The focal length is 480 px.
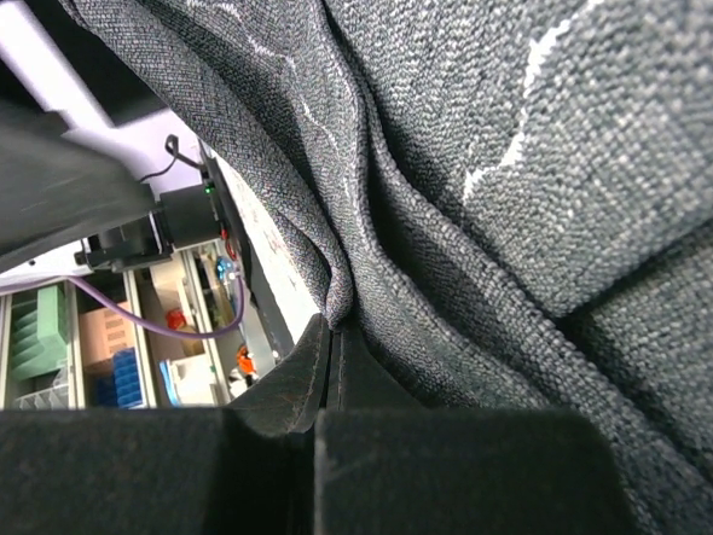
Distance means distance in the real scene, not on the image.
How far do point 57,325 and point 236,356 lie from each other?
2.584 ft

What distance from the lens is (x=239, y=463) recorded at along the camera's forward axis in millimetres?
43

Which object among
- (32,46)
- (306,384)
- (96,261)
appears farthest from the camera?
(96,261)

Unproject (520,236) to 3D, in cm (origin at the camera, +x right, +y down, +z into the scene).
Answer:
(2.4, -0.5, 6.9)

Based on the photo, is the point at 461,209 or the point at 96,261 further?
the point at 96,261

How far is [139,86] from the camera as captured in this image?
177 millimetres

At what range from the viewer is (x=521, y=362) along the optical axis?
7.5 centimetres

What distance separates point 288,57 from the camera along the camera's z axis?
0.359 ft

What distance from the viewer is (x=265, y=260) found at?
365 millimetres

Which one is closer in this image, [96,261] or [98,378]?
[96,261]

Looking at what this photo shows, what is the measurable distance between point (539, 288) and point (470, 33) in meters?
0.04

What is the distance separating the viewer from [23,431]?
3.3cm

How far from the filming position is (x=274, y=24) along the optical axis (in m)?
0.11

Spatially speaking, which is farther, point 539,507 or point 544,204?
point 544,204

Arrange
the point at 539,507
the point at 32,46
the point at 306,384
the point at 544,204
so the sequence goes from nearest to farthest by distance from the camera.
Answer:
the point at 539,507, the point at 544,204, the point at 306,384, the point at 32,46

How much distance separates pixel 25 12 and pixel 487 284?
7.18 inches

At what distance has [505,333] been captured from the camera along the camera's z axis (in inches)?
2.99

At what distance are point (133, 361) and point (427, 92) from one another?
228.3 centimetres

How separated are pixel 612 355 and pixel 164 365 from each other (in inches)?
85.00

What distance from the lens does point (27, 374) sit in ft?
6.87

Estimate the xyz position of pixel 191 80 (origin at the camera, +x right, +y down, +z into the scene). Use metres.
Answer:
(-0.040, -0.046, 0.114)

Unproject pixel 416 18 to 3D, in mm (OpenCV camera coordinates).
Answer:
(9, -39, 73)

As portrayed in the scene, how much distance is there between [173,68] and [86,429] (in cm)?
10.3
